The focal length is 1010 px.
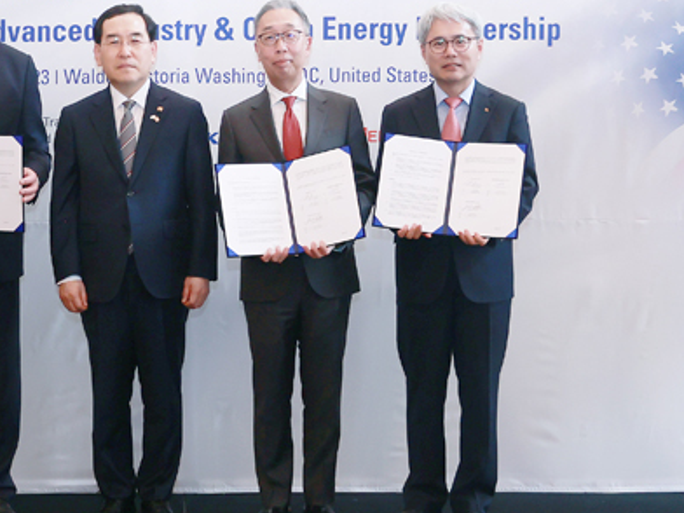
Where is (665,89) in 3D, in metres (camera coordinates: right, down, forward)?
(1.26, -0.66, 4.24)

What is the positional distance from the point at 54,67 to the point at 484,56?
5.56 ft

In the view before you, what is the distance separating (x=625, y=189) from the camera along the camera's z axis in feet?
13.9

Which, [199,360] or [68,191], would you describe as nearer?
[68,191]

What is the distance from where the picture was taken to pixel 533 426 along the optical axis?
424 centimetres

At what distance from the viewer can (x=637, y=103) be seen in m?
4.23

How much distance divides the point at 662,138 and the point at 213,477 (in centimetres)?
223

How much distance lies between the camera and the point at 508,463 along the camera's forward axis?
4219 millimetres

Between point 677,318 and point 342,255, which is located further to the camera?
point 677,318

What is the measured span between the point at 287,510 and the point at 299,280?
2.57 ft

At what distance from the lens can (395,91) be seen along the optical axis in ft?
13.4

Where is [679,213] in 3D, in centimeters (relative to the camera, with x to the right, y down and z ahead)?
(132, -17, 428)

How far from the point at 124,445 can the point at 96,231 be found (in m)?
0.74

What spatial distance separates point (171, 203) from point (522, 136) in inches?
45.8

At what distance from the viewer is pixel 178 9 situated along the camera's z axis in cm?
395

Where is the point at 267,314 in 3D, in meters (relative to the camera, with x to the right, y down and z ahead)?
(-0.24, 0.19, 3.27)

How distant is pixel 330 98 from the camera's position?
10.9 ft

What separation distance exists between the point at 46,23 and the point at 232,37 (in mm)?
745

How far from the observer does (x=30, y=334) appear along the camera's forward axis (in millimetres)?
3931

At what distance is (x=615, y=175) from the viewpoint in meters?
4.24
